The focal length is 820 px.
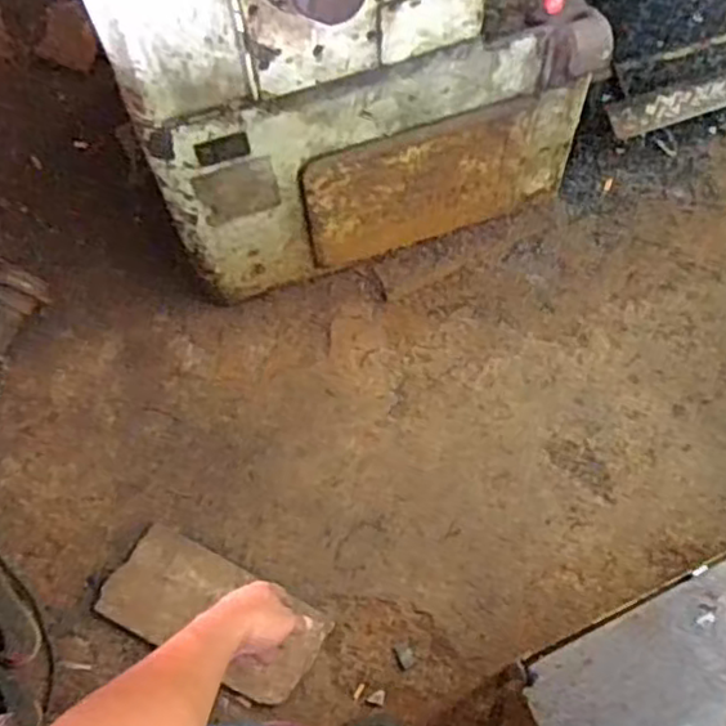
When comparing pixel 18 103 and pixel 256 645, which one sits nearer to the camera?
pixel 256 645

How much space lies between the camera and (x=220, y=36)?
1151mm

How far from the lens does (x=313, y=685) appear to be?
142.5 cm

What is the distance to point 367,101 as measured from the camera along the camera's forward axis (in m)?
1.339

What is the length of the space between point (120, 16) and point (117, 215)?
722mm

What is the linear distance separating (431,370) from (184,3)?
822 millimetres

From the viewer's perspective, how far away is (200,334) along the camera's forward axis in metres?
1.712

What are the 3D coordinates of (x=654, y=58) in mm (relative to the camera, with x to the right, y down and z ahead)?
(641, -657, 1808)

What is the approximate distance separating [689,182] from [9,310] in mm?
1474

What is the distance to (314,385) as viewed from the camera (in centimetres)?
165.7

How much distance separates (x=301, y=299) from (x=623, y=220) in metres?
0.716

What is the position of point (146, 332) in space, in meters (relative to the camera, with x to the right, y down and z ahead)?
(-0.436, -0.053, 1.723)

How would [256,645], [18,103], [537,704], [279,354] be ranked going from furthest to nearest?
[18,103] → [279,354] → [537,704] → [256,645]

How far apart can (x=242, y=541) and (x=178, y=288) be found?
0.543 m

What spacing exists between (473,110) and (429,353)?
480 millimetres

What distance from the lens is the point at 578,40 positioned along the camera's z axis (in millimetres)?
1271

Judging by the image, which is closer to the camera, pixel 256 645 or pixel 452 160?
pixel 256 645

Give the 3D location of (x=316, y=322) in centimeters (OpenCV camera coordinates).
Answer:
(-9.1, -7.6, 169.0)

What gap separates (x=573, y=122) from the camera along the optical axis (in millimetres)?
1554

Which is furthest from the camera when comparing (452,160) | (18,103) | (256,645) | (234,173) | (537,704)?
(18,103)

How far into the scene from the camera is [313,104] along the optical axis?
51.61 inches

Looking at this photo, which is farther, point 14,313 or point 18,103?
point 18,103

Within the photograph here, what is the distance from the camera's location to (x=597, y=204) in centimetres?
177.7
